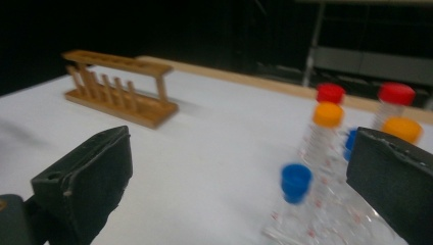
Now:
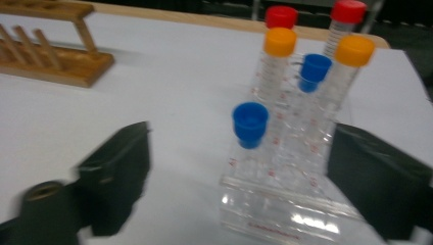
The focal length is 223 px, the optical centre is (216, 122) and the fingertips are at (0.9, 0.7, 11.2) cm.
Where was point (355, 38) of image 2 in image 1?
[402, 120]
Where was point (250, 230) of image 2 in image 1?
out of view
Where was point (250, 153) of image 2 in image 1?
[292, 210]
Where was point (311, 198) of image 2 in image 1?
out of view
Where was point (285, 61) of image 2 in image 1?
[333, 131]
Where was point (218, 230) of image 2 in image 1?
out of view
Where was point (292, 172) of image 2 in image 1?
[333, 238]
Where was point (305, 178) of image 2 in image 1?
out of view
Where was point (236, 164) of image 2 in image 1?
[278, 218]
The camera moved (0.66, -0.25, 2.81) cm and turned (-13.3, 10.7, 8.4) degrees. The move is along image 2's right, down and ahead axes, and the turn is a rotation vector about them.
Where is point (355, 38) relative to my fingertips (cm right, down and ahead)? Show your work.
In image 1: (402, 120)
Lens distortion: small
Corrected for the turn = (402, 120) rotated by (13.3, -10.7, -8.4) degrees = (340, 48)
Parallax in x = 340 - 355 = -15 px
Pixels from centre = 340 - 216 = 124 px
Depth = (focal length · move right - pixels from centre · move ahead) / parallax = (223 · 0.66 - 124 · 2.81) / (-15) = (147.18 - 348.44) / (-15) = -201.26 / (-15) = 13.4 cm
Right of the camera ≈ 8.5 cm
Down from the camera ≈ -5.1 cm
Offset = (right, down, depth) - fingertips = (8.5, -5.1, 13.4) - (0.9, 0.7, 11.2) = (7.6, -5.8, 2.2) cm
Would closing now pinch that exact spot? no
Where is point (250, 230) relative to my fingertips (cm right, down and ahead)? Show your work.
In image 1: out of view, so can't triangulate
Depth by eye ≈ 16.7 cm
Right of the camera = (x - centre x) · depth / focal length = (250 - 216) · 16.7 / 223 = 2.5 cm
Down from the camera = (y - centre y) · depth / focal length = (230 - 122) · 16.7 / 223 = 8.1 cm
Offset = (right, down, depth) - fingertips = (2.5, 8.1, 16.7) - (0.9, 0.7, 11.2) = (1.6, 7.4, 5.5) cm
Would closing now pinch that exact spot? no
